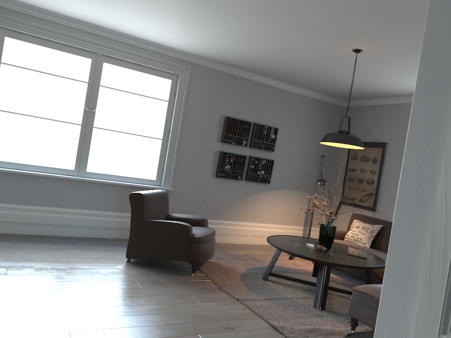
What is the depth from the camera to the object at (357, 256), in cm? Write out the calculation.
Edges: (347, 255), (366, 255)
True size across the line of sight ≈ 20.6 cm
Size in the image = 366 − 347 = 19 px
Focal length ≈ 390 px
Depth = focal length × true size ÷ size in the image = 390 × 20.6 ÷ 19 = 422.8 cm
